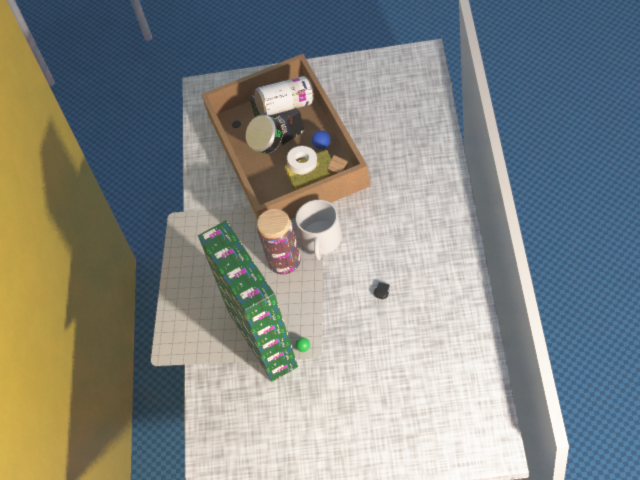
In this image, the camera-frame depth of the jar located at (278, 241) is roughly 219 centimeters.
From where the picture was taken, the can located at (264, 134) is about 241 centimeters away.
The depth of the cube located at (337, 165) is 235 centimeters.
